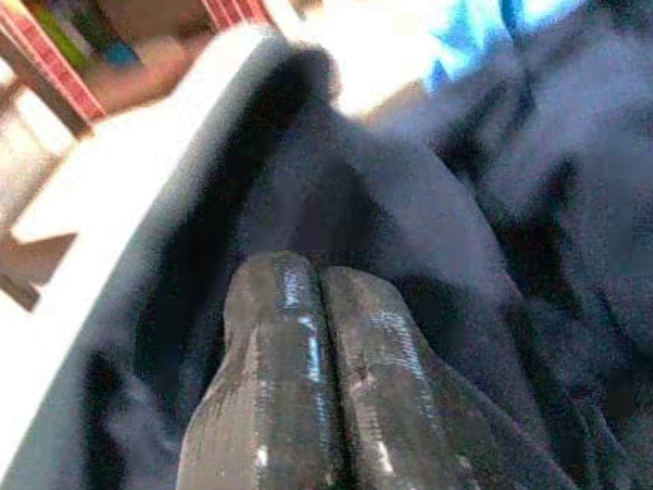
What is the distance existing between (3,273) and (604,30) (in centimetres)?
81.9

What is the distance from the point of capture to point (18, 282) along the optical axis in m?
0.876

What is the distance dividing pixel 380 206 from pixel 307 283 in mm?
61

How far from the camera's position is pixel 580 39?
0.880 ft

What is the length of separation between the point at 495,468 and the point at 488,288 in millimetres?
69

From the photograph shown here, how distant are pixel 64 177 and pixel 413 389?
95.8 centimetres

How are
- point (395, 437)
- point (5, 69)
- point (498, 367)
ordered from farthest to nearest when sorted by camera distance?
point (5, 69) > point (498, 367) > point (395, 437)

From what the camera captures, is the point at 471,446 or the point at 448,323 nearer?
the point at 471,446

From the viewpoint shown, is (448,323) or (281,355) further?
(448,323)

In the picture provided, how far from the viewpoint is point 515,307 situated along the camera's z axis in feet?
0.410

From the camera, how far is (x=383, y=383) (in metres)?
0.062

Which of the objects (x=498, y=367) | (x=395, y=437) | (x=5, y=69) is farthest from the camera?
(x=5, y=69)

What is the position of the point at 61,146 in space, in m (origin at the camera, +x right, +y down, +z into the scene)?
(-0.507, -0.189, 1.122)

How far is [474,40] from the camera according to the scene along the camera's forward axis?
0.333m

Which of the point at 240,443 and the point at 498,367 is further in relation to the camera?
the point at 498,367

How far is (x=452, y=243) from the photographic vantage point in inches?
5.14

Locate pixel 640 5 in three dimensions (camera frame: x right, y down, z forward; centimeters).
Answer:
(13.9, -10.7, 28.1)

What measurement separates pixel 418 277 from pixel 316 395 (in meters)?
0.072

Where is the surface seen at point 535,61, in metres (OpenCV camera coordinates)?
(0.091, -0.080, 0.272)

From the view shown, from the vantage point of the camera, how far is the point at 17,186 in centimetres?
102.8

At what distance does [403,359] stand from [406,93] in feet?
1.037

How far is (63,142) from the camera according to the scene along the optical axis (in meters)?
1.123

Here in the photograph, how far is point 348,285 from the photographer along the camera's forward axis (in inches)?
3.23
